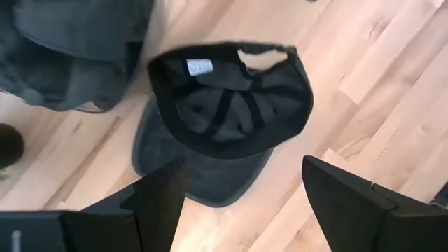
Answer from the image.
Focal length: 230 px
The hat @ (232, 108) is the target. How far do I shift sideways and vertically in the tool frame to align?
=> 0.1 centimeters to the left / 2.9 centimeters down
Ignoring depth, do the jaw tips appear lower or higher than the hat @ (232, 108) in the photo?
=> lower
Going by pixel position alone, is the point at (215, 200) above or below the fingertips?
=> below
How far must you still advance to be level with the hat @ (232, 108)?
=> approx. 22.0 centimeters
